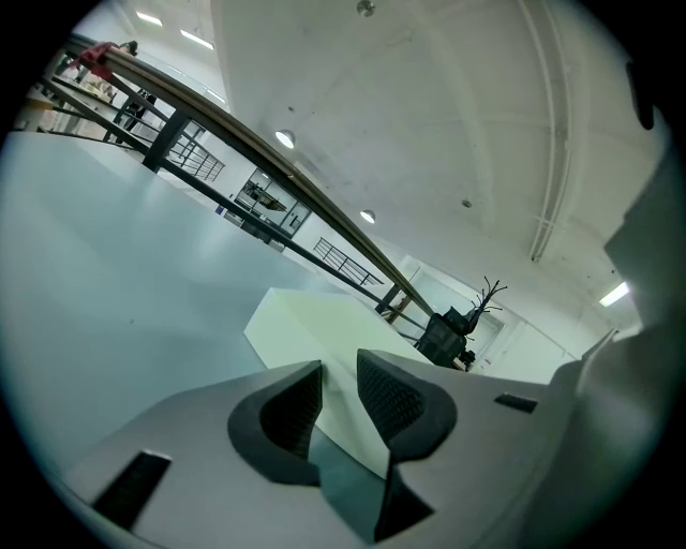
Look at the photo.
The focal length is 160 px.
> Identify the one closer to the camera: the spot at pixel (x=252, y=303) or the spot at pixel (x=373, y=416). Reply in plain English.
The spot at pixel (x=252, y=303) and the spot at pixel (x=373, y=416) differ in depth, and the closer of them is the spot at pixel (x=373, y=416).
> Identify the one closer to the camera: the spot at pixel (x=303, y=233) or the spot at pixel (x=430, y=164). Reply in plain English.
The spot at pixel (x=303, y=233) and the spot at pixel (x=430, y=164) differ in depth, and the closer of them is the spot at pixel (x=430, y=164).
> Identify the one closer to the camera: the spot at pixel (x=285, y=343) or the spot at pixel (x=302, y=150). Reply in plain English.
The spot at pixel (x=285, y=343) and the spot at pixel (x=302, y=150) differ in depth, and the closer of them is the spot at pixel (x=285, y=343).
